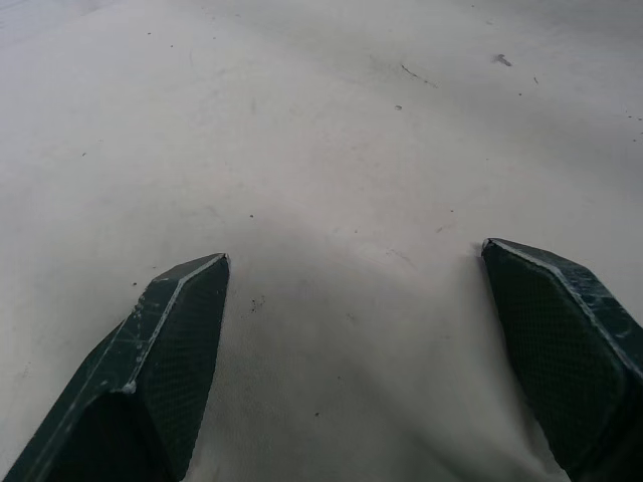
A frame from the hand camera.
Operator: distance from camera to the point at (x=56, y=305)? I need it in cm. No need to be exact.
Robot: About 10 cm
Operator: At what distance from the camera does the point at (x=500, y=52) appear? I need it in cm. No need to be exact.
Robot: About 15 cm
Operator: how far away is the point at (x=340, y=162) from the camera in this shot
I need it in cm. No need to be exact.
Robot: About 13 cm
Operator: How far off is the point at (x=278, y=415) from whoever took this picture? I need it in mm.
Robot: About 87 mm
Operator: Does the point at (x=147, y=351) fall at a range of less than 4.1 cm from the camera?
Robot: No
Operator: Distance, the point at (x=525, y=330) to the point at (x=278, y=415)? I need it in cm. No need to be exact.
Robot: About 6 cm
